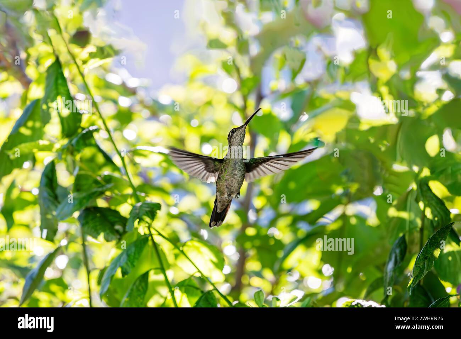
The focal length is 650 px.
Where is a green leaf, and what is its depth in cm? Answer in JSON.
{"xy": [65, 95], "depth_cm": 55.7}
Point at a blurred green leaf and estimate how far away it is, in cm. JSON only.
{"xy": [48, 201], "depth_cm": 55.8}
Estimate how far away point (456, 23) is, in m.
0.646
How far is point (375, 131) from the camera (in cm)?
60.1
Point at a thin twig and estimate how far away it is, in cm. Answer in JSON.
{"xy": [117, 151], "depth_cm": 53.9}
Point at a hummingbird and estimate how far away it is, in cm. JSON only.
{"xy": [233, 169], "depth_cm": 50.6}
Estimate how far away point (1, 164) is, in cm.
58.5
